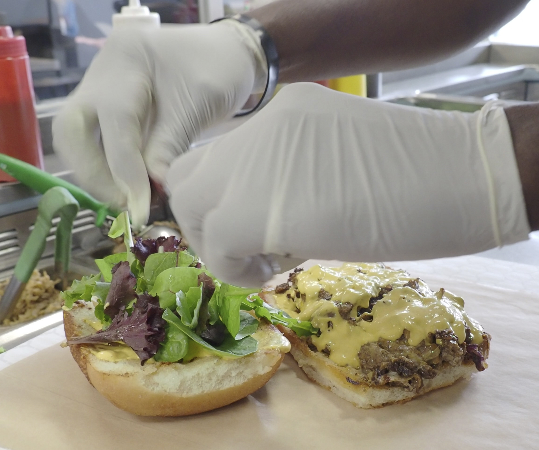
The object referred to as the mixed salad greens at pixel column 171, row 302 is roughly 0.141 m long.
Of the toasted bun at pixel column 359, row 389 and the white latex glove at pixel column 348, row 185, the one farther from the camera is the toasted bun.
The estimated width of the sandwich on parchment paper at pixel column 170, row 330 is 0.128 m.
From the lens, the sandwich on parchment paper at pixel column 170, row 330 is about 0.497 m away.
